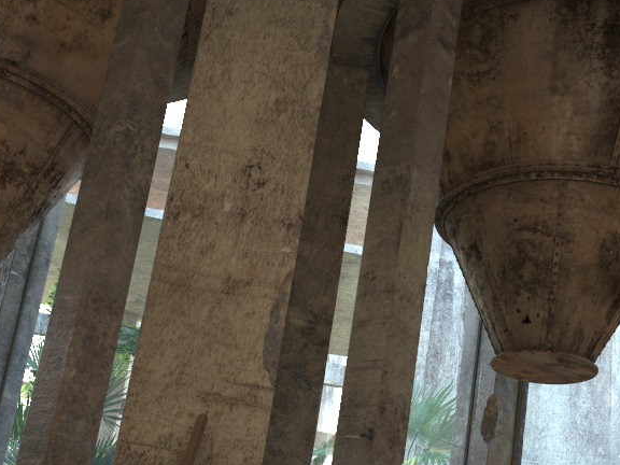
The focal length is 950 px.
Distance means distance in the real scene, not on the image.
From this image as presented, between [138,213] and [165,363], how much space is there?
2158 millimetres

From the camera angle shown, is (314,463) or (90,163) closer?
(90,163)

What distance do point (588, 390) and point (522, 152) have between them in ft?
151

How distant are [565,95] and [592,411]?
4551 cm

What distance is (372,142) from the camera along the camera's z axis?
955 inches

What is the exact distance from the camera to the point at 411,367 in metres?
5.84

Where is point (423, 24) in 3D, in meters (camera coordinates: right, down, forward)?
(0.75, -1.36, 6.67)

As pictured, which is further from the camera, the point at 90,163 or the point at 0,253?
the point at 0,253

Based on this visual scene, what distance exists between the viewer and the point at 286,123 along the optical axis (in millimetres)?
4588

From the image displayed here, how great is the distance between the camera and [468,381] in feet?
132

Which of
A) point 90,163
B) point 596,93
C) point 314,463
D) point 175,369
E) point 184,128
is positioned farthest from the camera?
point 314,463

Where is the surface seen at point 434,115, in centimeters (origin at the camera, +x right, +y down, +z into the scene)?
(81, -75, 648)

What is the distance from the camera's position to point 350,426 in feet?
18.4

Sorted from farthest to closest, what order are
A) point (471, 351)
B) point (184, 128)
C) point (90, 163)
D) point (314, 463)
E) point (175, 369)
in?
point (314, 463), point (471, 351), point (90, 163), point (184, 128), point (175, 369)

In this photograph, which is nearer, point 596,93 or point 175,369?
point 175,369

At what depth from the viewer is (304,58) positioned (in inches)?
186

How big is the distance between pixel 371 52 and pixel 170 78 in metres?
2.71

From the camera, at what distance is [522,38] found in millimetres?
7255

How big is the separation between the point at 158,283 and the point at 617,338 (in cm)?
4946

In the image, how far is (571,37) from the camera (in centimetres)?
713

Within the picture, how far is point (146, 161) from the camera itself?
20.3 feet

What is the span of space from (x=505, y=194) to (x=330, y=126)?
6.47 feet

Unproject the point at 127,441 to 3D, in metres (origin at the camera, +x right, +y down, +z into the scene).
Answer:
(-0.77, 0.88, 3.91)
